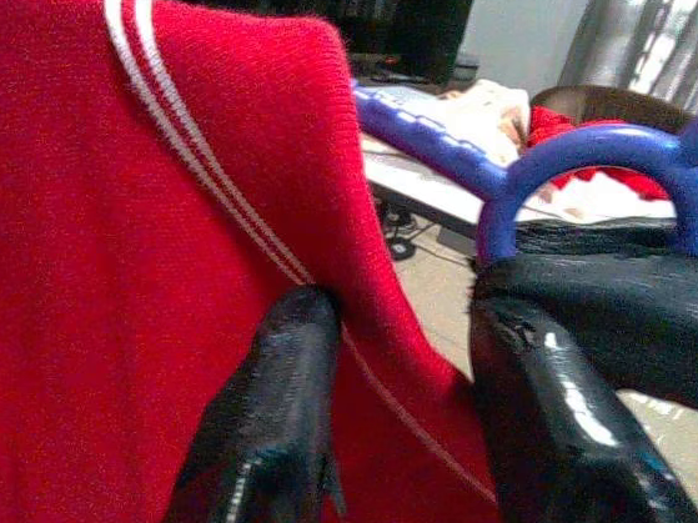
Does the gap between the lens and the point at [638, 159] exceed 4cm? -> Yep
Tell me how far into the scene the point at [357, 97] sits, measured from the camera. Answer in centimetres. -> 8.5cm
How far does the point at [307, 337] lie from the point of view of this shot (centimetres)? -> 7.8cm
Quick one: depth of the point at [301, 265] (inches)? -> 3.9in
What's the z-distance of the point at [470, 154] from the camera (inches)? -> 3.5in
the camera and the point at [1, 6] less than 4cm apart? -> Nope
